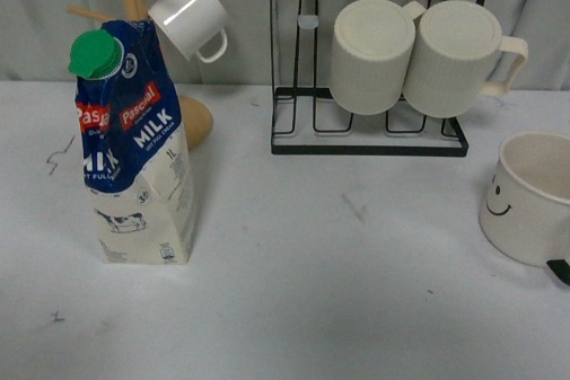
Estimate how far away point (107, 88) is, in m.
0.29
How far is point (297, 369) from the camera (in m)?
0.31
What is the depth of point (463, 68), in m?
0.41
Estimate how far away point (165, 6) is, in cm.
47.8
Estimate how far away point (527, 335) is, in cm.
34.3
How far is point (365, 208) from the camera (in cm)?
44.7
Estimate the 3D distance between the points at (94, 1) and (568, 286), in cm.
57.5
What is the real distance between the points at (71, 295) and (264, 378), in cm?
18.2
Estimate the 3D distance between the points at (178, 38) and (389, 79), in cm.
22.8
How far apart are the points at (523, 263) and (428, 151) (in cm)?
19.4
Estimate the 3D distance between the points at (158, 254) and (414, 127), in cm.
33.6
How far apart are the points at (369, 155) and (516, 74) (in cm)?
19.0
